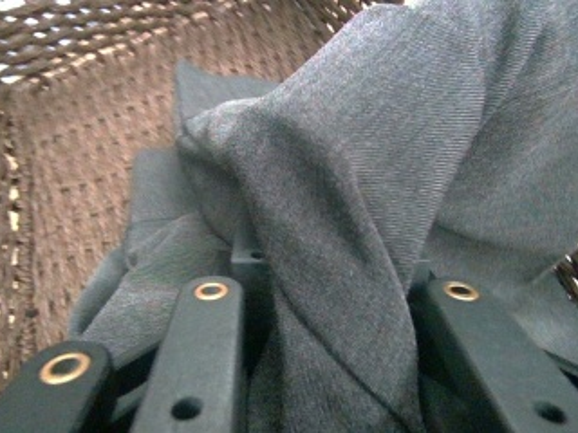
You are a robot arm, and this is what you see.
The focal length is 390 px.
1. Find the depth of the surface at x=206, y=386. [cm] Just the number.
5.2
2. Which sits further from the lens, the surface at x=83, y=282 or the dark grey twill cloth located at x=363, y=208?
surface at x=83, y=282
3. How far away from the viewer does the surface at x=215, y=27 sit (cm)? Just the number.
31.8
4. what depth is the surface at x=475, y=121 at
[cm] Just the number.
8.2
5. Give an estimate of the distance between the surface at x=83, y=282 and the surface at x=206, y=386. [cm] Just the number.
21.0
